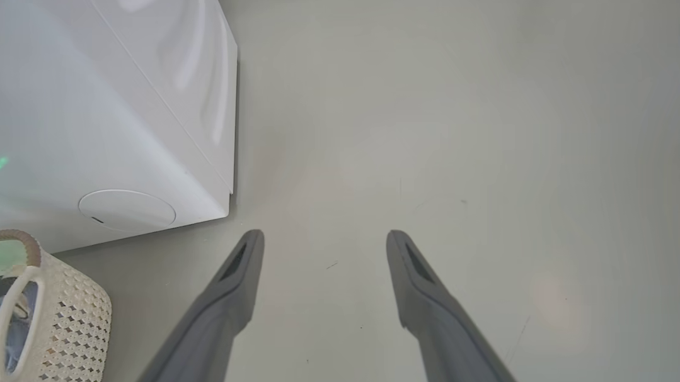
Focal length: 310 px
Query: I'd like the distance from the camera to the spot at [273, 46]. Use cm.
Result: ~61.8 cm
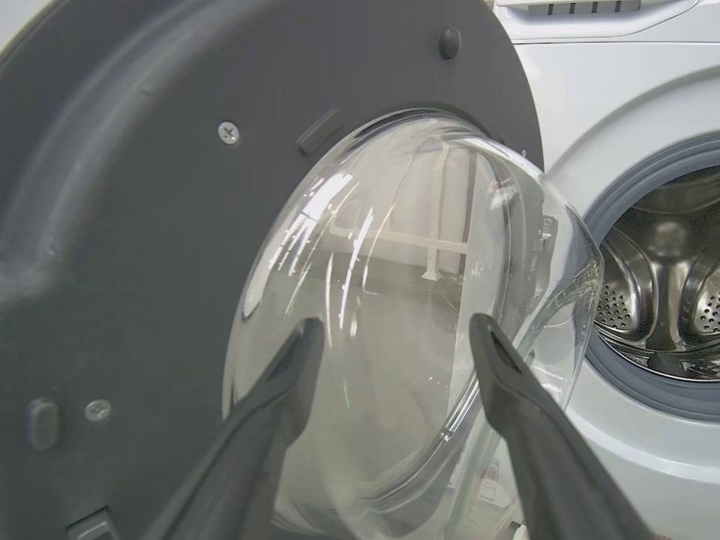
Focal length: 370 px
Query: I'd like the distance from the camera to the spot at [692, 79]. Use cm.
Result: ~29.2 cm
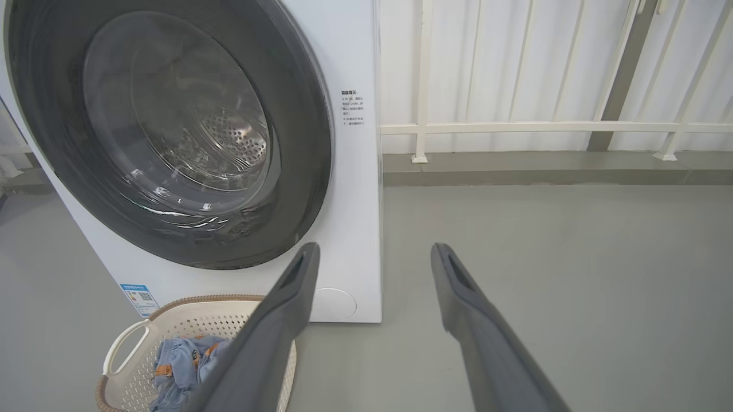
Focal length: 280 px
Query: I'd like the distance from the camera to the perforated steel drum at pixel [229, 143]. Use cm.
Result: ~46.8 cm
